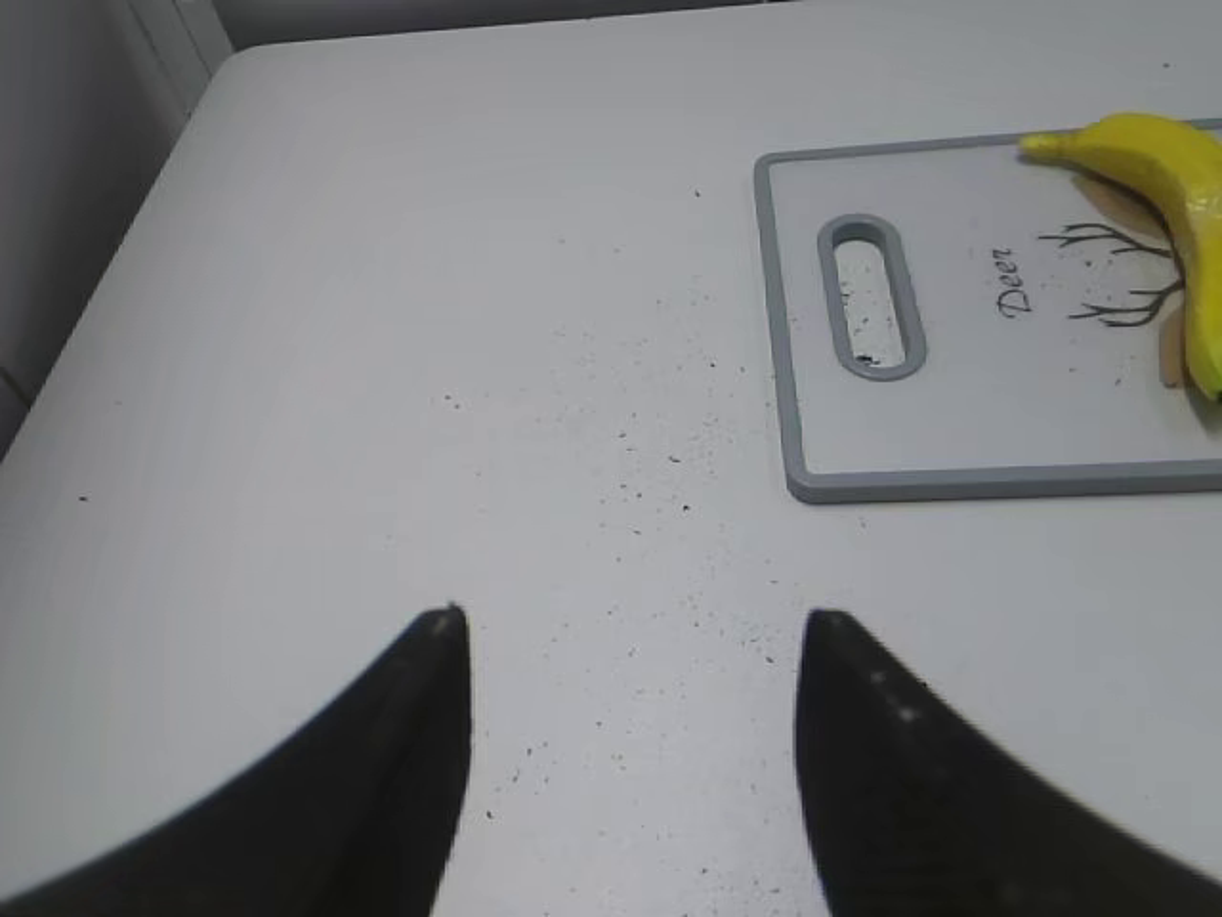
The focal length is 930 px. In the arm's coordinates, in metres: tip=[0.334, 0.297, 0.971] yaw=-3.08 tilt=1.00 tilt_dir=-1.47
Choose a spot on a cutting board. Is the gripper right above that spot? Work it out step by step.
Cutting board: at (812, 480)
Going straight down, the gripper lands: below the picture
Gap right in the picture ≈ 0.064 m
Gap up in the picture ≈ 0.167 m
Picture right, in the arm's axes = (cos(yaw), sin(yaw)) = (cos(-3.08), sin(-3.08)) = (-0.998, -0.062)
Picture up, in the arm's axes = (-sin(yaw), cos(yaw)) = (0.062, -0.998)
Move = gap right * picture right + gap up * picture up = 0.064 * (-0.998, -0.062) + 0.167 * (0.062, -0.998) = (-0.054, -0.171) m
New position = tip + move = (0.334, 0.297) + (-0.054, -0.171) = (0.280, 0.126) m
Length of the move = sqrt((-0.054)^2 + (-0.171)^2) = 0.179 m
Lined up (within 0.02 m)? 0.179 >= 0.02, so no
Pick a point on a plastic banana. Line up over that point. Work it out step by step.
Plastic banana: at (1165, 165)
Going straight down, the gripper lands: below the picture
Gap right in the picture ≈ 0.239 m
Gap up in the picture ≈ 0.317 m
Picture right, in the arm's axes = (cos(yaw), sin(yaw)) = (cos(-3.08), sin(-3.08)) = (-0.998, -0.062)
Picture up, in the arm's axes = (-sin(yaw), cos(yaw)) = (0.062, -0.998)
Move = gap right * picture right + gap up * picture up = 0.239 * (-0.998, -0.062) + 0.317 * (0.062, -0.998) = (-0.219, -0.331) m
New position = tip + move = (0.334, 0.297) + (-0.219, -0.331) = (0.115, -0.034) m
Length of the move = sqrt((-0.219)^2 + (-0.331)^2) = 0.397 m
Lined up before moving (within 0.02 m)? 0.397 >= 0.02, so no
